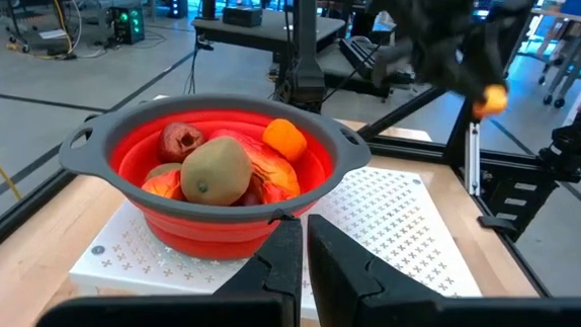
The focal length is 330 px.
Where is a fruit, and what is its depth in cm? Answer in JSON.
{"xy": [218, 166], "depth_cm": 22.3}
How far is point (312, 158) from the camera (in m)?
0.30
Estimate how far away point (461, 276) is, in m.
0.27
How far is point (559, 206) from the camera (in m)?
2.29
